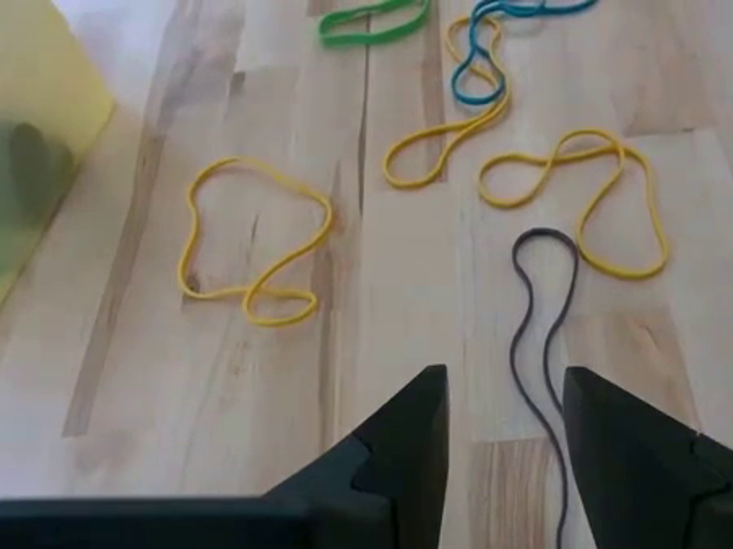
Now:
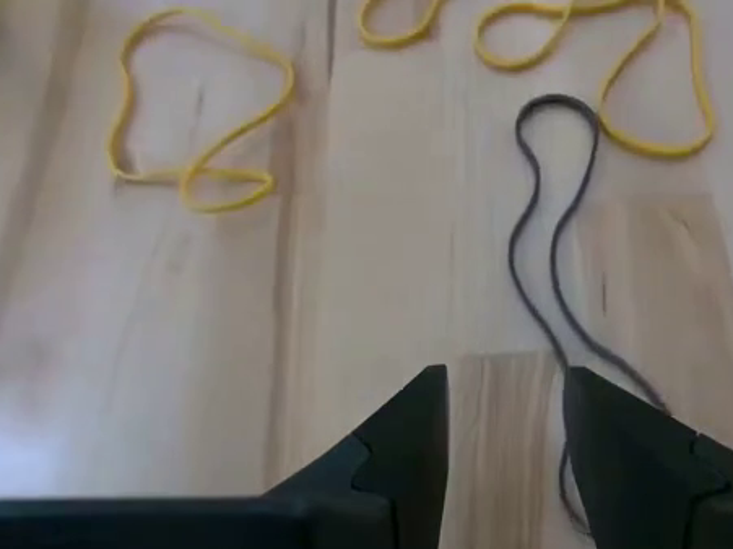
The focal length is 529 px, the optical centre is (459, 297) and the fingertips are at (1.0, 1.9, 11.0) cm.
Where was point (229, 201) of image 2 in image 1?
[282, 316]
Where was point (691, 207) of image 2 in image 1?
[653, 318]
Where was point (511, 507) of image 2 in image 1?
out of view
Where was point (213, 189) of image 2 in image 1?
[269, 305]
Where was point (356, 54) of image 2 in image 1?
[382, 194]
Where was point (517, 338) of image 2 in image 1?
[520, 428]
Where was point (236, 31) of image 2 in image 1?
[284, 175]
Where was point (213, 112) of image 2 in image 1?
[265, 241]
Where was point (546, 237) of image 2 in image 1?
[540, 344]
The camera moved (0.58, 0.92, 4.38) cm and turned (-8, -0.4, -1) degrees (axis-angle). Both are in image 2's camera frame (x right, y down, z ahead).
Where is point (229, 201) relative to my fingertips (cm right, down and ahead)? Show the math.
In image 1: (282, 316)
Lens distortion: small
Without the rotation = (282, 316) rotated by (8, 0.4, 1) degrees = (286, 239)
Shift in x = 286 - 229 = 57 px
Pixels from centre = 286 - 459 = -173 px
Depth = (focal length · move right - pixels from centre · move ahead) / shift = (529 · 0.58 - (-173) · 4.38) / 57 = (306.82 - (-757.74)) / 57 = 1064.56 / 57 = 18.7 cm
Right of the camera = (x - centre x) · depth / focal length = (229 - 459) · 18.7 / 529 = -8.1 cm
Down from the camera = (y - centre y) · depth / focal length = (201 - 297) · 18.7 / 529 = -3.4 cm
Offset = (right, down, depth) - fingertips = (-8.1, -3.4, 18.7) - (1.0, 1.9, 11.0) = (-9.1, -5.3, 7.7) cm
Between the fingers? no
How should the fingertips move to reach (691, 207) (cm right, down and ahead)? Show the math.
In image 1: (653, 318)
Lens distortion: small
Without the rotation = (653, 318) rotated by (8, 0.4, 1) degrees = (658, 247)
Shift in y = 247 - 207 = 40 px
Pixels from centre = 247 - 297 = -50 px
Depth = (focal length · move down - pixels from centre · move ahead) / shift = (529 · 0.92 - (-50) · 4.38) / 40 = (486.68 - (-219)) / 40 = 705.68 / 40 = 17.6 cm
Right of the camera = (x - centre x) · depth / focal length = (691 - 459) · 17.6 / 529 = 7.7 cm
Down from the camera = (y - centre y) · depth / focal length = (207 - 297) · 17.6 / 529 = -3.0 cm
Offset = (right, down, depth) - fingertips = (7.7, -3.0, 17.6) - (1.0, 1.9, 11.0) = (6.7, -4.9, 6.6) cm
Between the fingers? no
